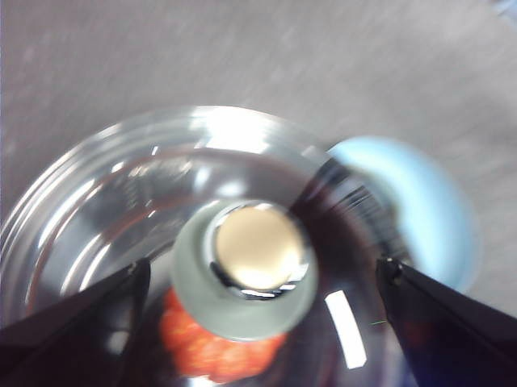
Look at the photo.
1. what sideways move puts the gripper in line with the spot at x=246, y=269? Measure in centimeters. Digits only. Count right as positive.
-0.7
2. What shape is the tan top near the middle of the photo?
Round
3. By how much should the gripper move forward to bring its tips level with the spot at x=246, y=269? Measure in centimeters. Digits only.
1.6
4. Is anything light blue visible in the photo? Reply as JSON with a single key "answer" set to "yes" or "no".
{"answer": "yes"}
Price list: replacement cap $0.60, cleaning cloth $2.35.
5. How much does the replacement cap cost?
$0.60
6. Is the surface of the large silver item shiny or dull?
The surface of the large silver item is shiny.
